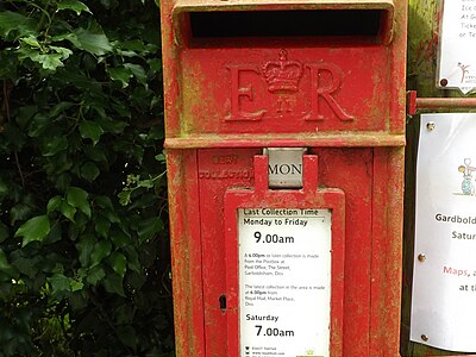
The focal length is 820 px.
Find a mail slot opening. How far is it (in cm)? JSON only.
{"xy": [292, 24], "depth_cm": 89.6}
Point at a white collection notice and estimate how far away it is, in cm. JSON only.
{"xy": [285, 290], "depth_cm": 83.5}
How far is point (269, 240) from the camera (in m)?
0.827
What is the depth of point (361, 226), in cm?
81.1
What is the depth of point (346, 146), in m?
0.794
